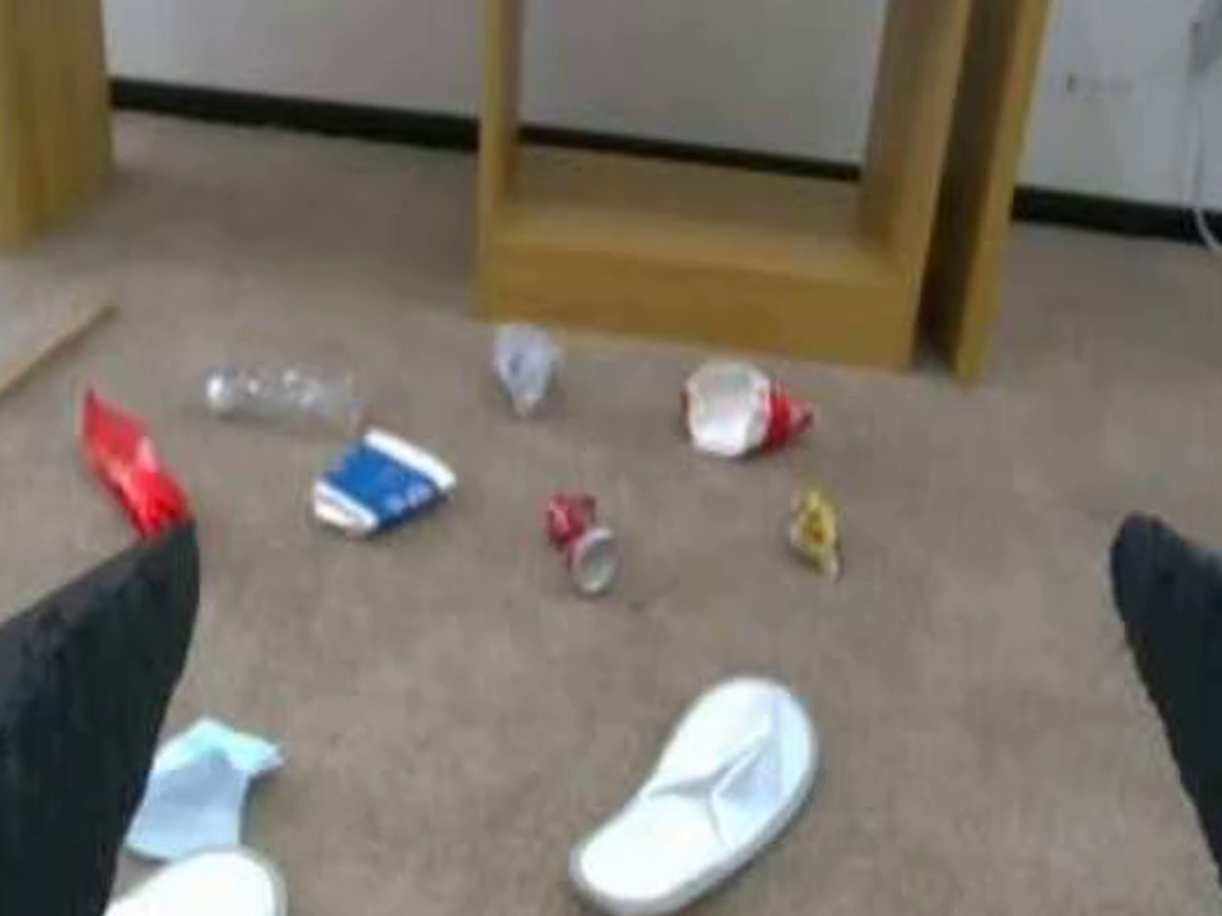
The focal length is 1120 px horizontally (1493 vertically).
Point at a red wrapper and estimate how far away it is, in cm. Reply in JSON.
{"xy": [117, 441], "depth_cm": 110.5}
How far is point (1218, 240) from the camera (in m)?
2.017
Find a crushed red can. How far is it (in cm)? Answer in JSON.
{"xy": [571, 515], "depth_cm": 109.0}
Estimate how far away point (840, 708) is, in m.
0.962
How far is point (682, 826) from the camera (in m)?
0.807
